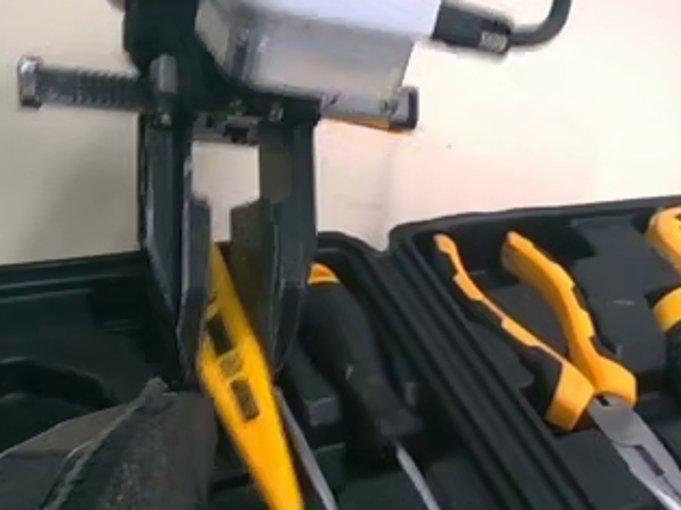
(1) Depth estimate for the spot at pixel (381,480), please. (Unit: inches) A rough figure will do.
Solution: 9 inches
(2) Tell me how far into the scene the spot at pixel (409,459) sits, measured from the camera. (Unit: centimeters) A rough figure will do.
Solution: 25 centimeters
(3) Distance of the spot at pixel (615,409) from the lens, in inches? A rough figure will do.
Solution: 11 inches
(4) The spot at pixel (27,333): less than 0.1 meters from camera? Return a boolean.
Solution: false
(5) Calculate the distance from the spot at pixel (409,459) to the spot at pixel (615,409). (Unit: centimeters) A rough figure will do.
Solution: 7 centimeters
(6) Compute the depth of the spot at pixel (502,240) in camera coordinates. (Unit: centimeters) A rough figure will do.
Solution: 34 centimeters
